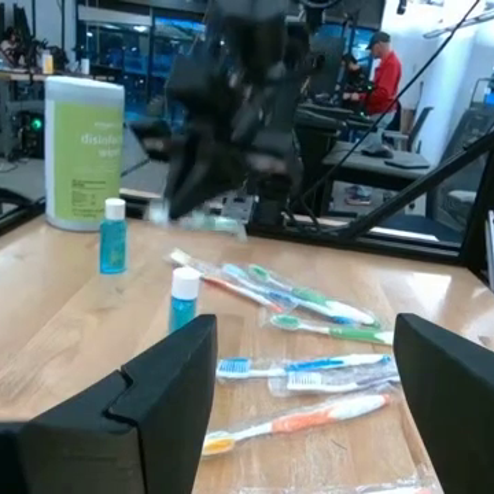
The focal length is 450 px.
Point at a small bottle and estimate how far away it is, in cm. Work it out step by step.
Pixel: (114, 227)
Edge pixels: (113, 198), (113, 273)
Size in pixels = 273 - 198 = 75 px
Real size ~ 9.4 cm
Depth = focal length * real size / size in pixels = 450 * 9.4 / 75 = 56.4 cm
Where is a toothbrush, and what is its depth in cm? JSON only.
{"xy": [346, 409], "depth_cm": 36.5}
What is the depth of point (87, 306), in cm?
46.8
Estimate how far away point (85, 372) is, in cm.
36.9
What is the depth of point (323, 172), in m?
1.076
